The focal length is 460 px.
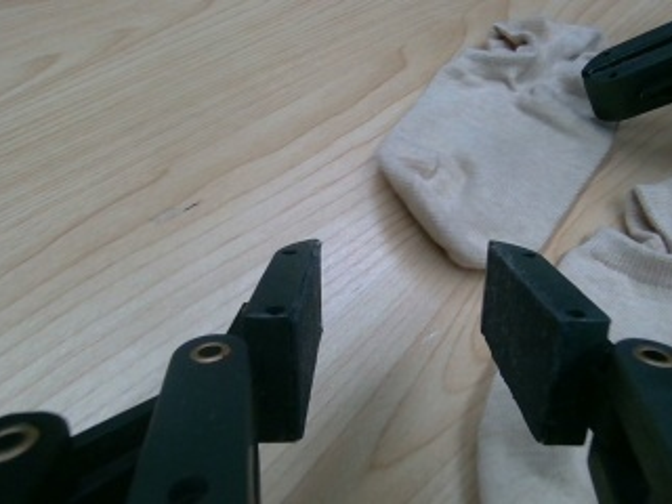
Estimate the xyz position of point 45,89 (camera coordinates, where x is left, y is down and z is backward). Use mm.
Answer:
(125, -70, -202)

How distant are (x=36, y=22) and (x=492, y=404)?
267 millimetres

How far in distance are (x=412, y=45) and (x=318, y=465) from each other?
20.5 centimetres

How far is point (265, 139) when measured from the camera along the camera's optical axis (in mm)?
191

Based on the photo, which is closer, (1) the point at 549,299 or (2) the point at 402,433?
(1) the point at 549,299

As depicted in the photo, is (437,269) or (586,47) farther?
(586,47)

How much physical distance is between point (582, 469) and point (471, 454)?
0.028 meters

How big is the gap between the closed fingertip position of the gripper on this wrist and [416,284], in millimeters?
44

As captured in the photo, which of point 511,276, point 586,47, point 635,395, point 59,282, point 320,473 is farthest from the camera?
point 586,47

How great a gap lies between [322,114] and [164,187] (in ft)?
0.243

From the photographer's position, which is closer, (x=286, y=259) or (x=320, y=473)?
(x=286, y=259)

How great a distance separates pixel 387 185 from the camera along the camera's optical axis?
0.591 ft

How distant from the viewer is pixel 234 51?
8.83 inches

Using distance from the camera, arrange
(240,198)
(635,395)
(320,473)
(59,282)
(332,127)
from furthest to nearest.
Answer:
(332,127)
(240,198)
(59,282)
(320,473)
(635,395)

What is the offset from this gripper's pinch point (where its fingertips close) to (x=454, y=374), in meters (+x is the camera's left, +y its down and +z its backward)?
(-0.021, 0.030, -0.025)

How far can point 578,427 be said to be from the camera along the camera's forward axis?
74 mm

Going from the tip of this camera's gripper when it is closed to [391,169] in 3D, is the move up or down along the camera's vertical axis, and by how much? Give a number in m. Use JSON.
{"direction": "up", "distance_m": 0.040}

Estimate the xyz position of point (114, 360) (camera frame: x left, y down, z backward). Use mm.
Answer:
(65, 32, -137)

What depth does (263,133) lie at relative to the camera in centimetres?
19.3

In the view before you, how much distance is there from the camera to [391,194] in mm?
178

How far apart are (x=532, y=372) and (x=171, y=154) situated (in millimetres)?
157

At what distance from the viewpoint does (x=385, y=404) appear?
0.132 metres

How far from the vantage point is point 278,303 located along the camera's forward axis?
78 millimetres

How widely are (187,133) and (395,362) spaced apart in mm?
126

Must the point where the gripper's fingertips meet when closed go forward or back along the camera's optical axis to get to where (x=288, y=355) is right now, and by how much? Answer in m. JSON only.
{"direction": "back", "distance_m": 0.037}

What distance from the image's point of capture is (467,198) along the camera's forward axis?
174 millimetres

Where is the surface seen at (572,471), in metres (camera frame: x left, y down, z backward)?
(-0.063, 0.058, -0.117)
